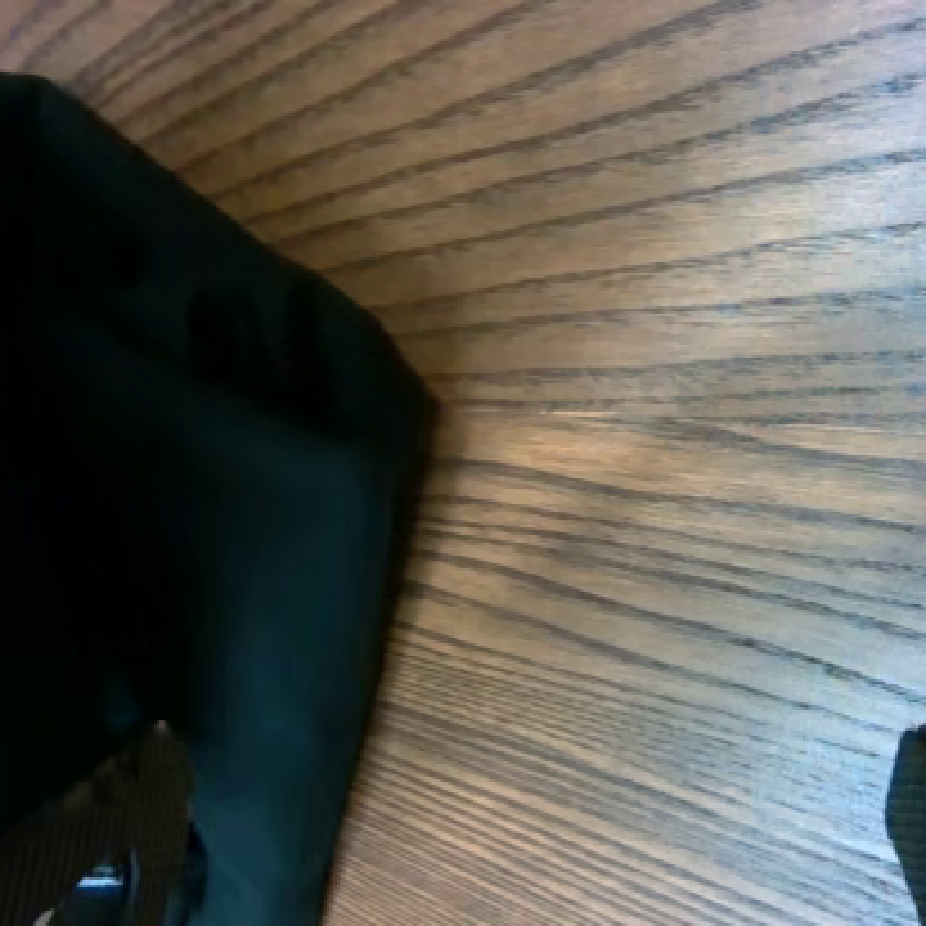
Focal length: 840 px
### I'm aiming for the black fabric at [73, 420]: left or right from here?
left

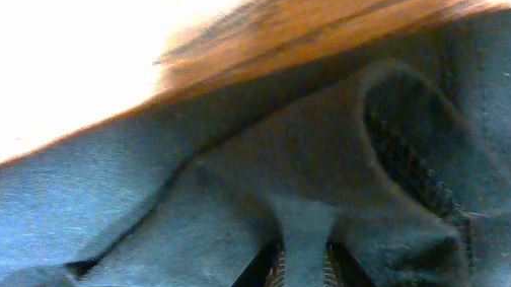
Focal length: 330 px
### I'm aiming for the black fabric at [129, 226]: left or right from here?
left

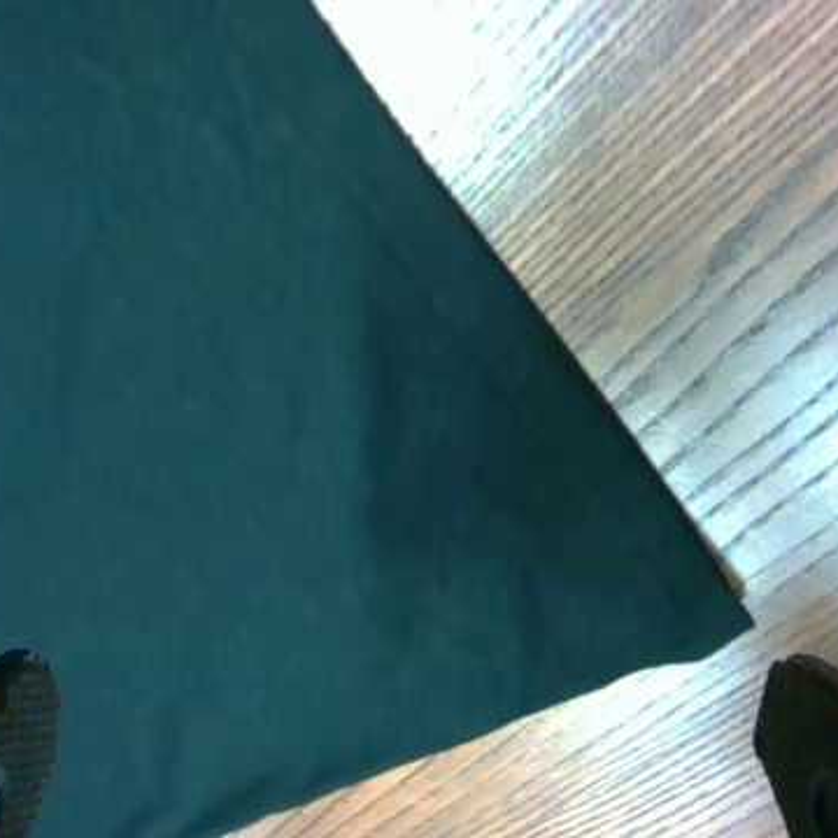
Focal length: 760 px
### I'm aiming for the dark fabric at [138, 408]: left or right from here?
left

